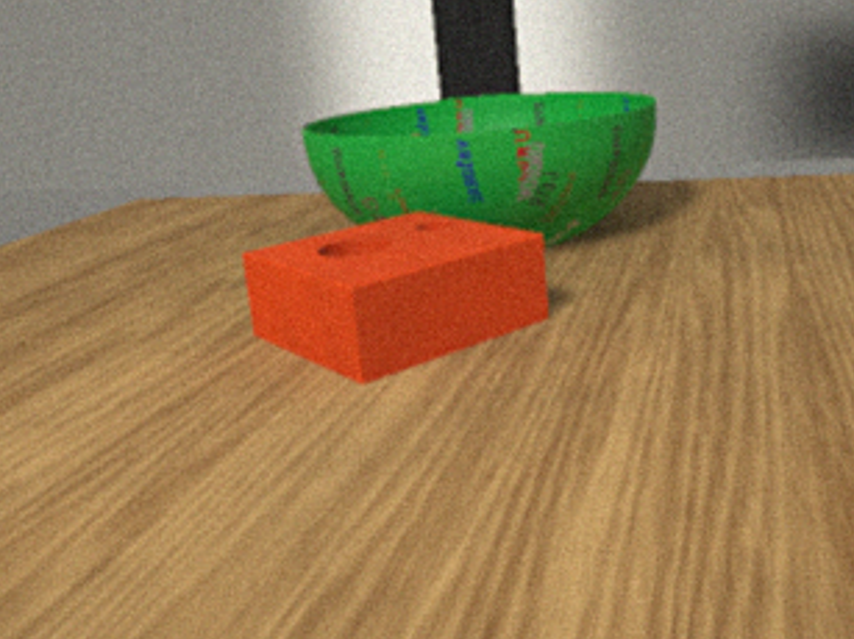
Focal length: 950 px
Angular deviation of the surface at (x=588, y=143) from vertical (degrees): 5°
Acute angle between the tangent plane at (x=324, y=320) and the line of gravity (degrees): 0°
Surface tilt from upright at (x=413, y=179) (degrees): 13°
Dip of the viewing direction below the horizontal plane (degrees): 18°
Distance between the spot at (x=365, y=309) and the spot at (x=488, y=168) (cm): 12 centimeters
